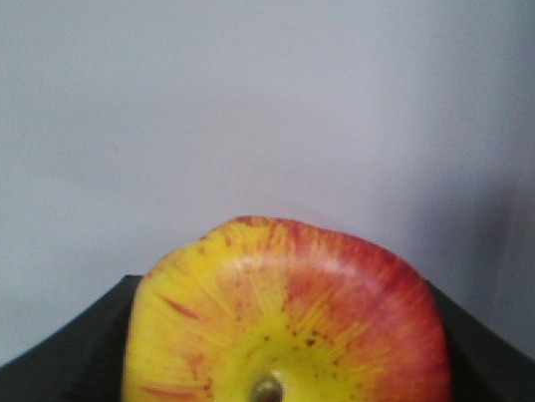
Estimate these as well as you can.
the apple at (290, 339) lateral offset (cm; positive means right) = 0.2
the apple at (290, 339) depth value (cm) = 9.1
